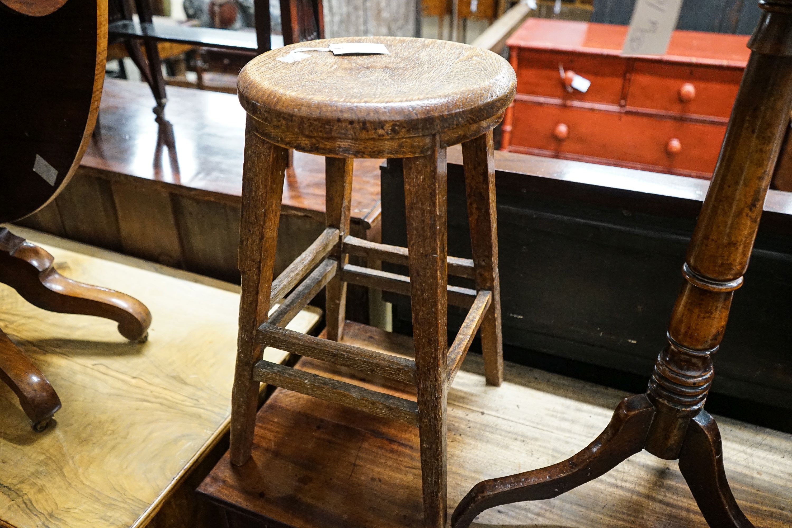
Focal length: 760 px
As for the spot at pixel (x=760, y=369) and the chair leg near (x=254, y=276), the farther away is the spot at pixel (x=760, y=369).
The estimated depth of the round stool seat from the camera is 87.4 cm.
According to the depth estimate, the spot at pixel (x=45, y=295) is 125.8 cm from the camera.
